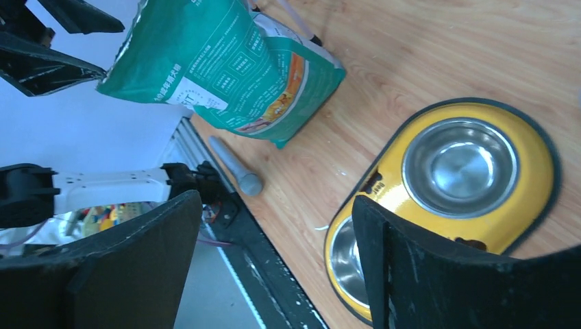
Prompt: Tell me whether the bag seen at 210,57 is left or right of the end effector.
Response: left

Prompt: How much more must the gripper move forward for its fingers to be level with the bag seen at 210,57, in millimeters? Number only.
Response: 272

